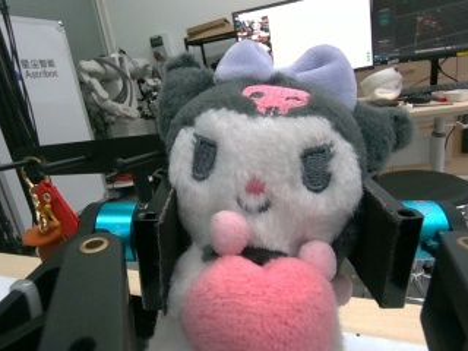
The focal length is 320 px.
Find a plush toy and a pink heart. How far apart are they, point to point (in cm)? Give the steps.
Plush toy: pixel (274, 138), depth ≈ 6.5 cm
Pink heart: pixel (256, 307), depth ≈ 5.0 cm
Difference across the image ≈ 2.9 cm
Depth difference = 6.5 - 5.0 = 1.5 cm
Distance = sqrt(difference across the image^2 + depth difference^2) = sqrt(2.9^2 + 1.5^2) = 3.3 cm
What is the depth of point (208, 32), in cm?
277.8
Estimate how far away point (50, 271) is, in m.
0.065
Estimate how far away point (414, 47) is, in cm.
142.2
